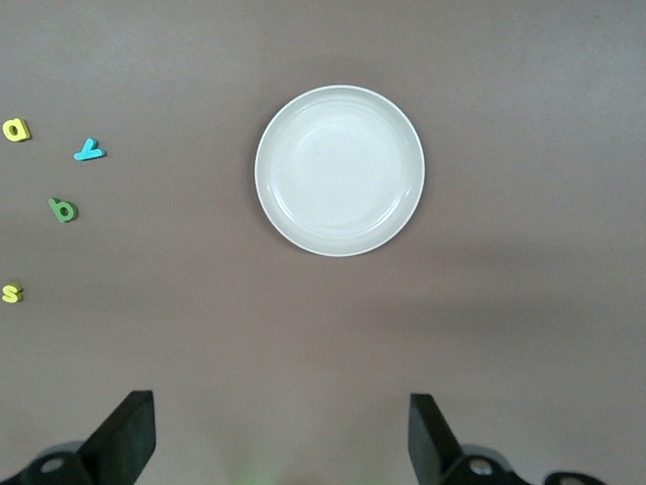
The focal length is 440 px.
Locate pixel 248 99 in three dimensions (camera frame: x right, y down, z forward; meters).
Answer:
(-0.088, -0.168, 0.510)

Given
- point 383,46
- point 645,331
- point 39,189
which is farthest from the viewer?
point 645,331

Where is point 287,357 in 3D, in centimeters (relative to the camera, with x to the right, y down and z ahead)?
(-4.9, 15.8, 59.3)

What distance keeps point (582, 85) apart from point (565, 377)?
38.2 cm

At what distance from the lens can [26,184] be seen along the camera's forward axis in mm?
533

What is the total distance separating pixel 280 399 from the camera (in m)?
0.609

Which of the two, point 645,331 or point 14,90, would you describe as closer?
point 14,90

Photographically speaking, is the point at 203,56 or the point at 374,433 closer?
the point at 203,56

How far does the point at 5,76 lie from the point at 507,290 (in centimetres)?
67.1

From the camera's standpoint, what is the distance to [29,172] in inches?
20.83

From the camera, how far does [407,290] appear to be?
1.865 ft

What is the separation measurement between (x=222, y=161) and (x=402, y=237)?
242mm

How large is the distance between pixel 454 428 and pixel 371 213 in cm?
33.8

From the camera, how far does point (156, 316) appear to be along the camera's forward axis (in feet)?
1.896

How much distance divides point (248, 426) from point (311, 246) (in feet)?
0.950

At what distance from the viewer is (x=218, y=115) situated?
1.685 ft

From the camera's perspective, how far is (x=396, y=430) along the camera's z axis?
62.2cm

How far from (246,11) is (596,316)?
58.1cm

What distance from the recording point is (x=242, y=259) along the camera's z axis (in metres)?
0.559

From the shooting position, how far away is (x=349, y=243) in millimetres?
538

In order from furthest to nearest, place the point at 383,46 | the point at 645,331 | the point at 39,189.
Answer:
the point at 645,331 → the point at 39,189 → the point at 383,46

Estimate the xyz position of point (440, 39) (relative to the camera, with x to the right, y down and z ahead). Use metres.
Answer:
(0.133, -0.230, 0.494)

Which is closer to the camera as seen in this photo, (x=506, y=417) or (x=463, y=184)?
(x=463, y=184)
